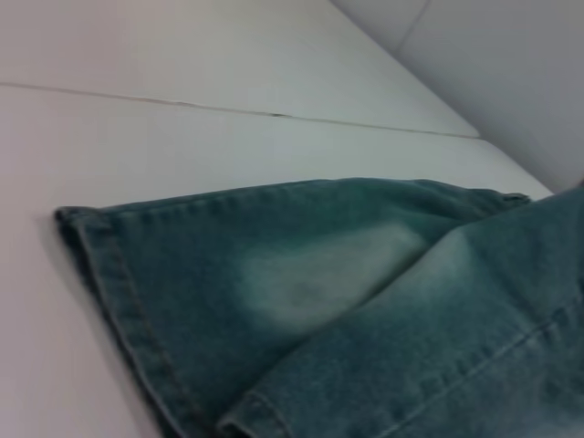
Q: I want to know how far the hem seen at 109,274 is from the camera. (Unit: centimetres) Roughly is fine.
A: Depth: 27 centimetres.
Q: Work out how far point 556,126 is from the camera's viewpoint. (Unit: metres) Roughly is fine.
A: Estimated at 0.87 metres.
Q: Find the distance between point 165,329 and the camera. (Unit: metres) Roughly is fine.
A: Maybe 0.26 metres.
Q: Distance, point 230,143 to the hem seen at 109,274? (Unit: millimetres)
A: I'd say 199 millimetres.
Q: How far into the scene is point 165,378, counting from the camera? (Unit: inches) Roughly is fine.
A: Around 10 inches.
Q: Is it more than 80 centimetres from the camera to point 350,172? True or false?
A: False
